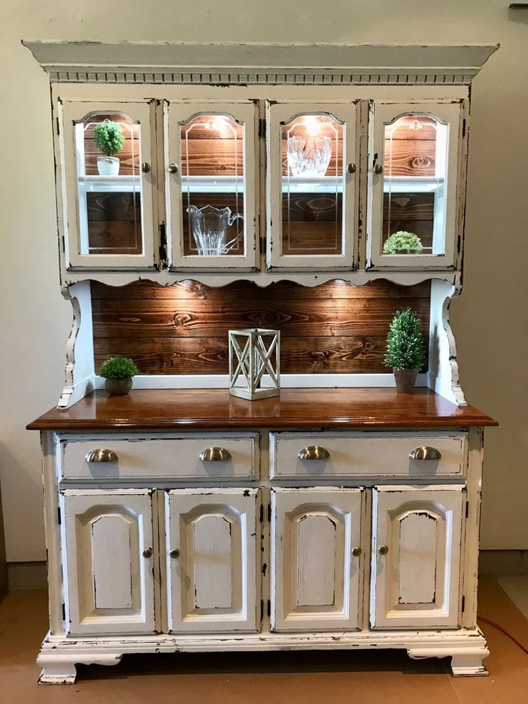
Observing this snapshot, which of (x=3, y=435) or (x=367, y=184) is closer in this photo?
(x=367, y=184)

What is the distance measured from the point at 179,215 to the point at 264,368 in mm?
635

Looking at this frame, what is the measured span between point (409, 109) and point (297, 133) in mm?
397

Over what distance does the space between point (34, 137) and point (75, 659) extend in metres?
1.99

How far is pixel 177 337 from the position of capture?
2174 millimetres

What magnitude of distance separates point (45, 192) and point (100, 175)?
1.61 feet

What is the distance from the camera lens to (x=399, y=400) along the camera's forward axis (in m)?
1.92

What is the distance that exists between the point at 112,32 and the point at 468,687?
2.77m

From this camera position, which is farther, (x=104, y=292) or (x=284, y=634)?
(x=104, y=292)

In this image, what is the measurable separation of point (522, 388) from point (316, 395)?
99 cm

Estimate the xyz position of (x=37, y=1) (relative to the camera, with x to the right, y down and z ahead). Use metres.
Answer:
(-0.91, -1.40, 2.06)

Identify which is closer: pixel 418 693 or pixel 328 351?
pixel 418 693

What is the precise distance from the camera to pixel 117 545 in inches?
67.9

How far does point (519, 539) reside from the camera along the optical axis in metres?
2.37

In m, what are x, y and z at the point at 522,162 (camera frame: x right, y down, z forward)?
(1.10, -0.80, 2.18)

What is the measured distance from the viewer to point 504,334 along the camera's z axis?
89.5 inches

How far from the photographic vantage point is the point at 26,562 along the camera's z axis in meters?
2.30

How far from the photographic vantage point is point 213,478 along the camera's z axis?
171 cm

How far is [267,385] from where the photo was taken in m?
2.08

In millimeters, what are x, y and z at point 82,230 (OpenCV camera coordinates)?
(-639, -430, 1813)

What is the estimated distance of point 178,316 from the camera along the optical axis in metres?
2.17
